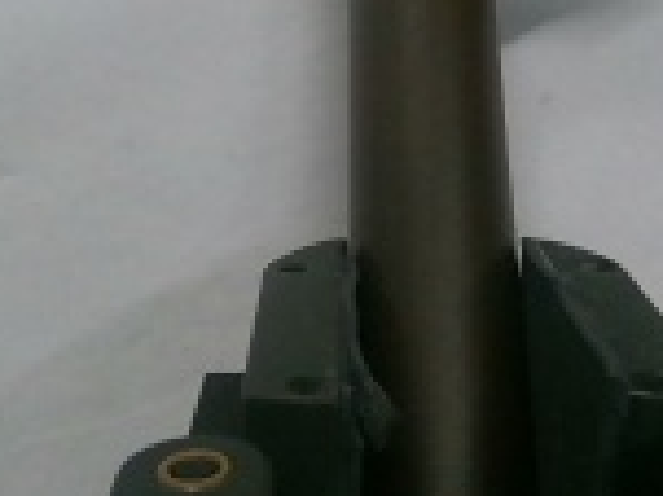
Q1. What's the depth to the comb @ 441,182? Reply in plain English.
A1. 101 millimeters.

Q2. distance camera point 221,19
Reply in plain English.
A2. The depth is 140 millimeters.

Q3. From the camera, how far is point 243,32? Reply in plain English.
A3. 139 millimeters from the camera.

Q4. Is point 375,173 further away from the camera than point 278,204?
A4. Nope

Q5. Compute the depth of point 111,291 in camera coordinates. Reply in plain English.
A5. Approximately 119 millimeters.

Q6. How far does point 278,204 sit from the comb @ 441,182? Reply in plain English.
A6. I'd say 31 millimeters.

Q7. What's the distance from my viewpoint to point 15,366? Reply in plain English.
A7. Estimated at 113 millimeters.

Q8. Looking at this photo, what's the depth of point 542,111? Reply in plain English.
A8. It's 139 millimeters away.

